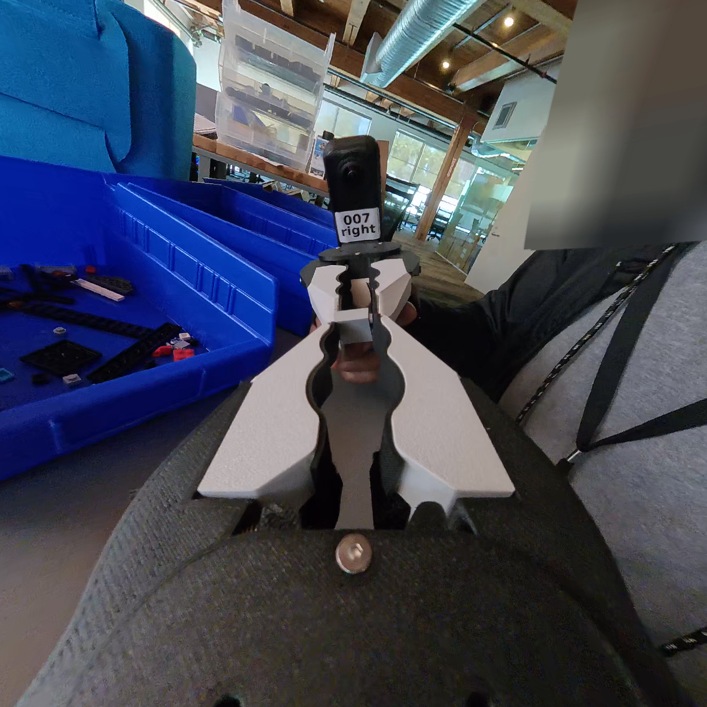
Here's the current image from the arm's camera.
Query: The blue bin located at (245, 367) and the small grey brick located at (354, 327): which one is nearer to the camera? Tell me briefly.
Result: The small grey brick is nearer.
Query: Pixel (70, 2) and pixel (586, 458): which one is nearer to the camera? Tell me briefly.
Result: Pixel (586, 458) is nearer.
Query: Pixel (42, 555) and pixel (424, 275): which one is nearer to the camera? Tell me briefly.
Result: Pixel (42, 555) is nearer.
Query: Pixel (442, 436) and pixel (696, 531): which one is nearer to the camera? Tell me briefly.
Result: Pixel (442, 436) is nearer.
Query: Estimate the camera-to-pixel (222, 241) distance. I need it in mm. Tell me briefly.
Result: Around 341 millimeters.
